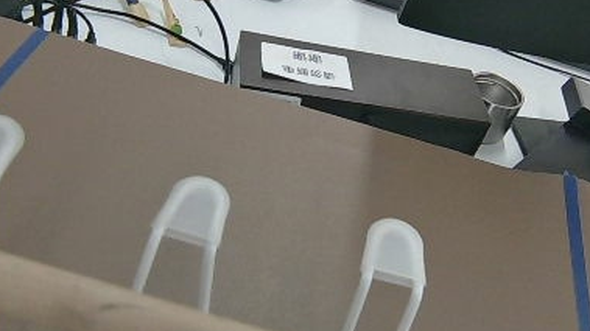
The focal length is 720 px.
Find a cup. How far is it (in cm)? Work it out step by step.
Location: (502, 97)
Edges: (497, 75), (504, 135)
Apparent span = sqrt((504 - 497)^2 + (135 - 75)^2) = 60 px
Physical span ≈ 6.3 cm
Depth = focal length * physical span / apparent span = 720 * 6.3 / 60 = 75.6 cm
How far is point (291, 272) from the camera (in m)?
0.413
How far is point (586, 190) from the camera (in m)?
0.533
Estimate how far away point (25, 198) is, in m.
0.401
